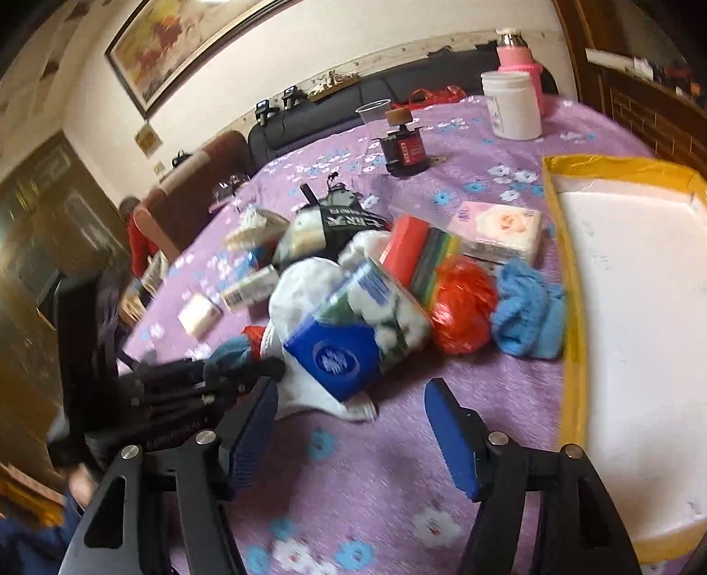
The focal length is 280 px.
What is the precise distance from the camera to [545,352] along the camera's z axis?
0.132 m

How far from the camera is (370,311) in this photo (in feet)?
0.491

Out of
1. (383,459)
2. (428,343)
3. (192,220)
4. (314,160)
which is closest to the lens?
(383,459)

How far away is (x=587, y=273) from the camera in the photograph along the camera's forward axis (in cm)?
15.7

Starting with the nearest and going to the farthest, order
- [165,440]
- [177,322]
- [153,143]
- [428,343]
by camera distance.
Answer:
1. [165,440]
2. [428,343]
3. [177,322]
4. [153,143]

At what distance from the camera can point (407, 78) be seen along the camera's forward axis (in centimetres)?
114.8

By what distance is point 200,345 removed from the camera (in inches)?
11.61

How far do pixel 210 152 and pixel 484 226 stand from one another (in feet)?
6.013

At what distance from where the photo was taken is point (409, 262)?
18.2cm

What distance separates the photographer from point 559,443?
0.102 metres

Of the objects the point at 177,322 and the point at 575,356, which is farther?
the point at 177,322

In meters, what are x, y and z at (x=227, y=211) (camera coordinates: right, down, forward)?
(-0.306, -0.191, 0.615)

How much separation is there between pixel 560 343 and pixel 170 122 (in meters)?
2.660

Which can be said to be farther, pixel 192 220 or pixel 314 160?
pixel 192 220

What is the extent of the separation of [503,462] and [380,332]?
9.9 cm

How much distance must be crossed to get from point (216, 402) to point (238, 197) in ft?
2.117

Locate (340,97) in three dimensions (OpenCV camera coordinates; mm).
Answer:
(-66, -1056, 1291)

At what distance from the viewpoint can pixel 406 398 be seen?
0.537ft

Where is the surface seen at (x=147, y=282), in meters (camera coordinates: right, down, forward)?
(-1.193, -0.050, 1.298)

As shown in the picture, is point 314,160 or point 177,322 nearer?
point 177,322

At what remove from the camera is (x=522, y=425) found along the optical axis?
0.398 feet

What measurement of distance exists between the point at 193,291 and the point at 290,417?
0.318m

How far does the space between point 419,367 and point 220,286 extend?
30.7 cm
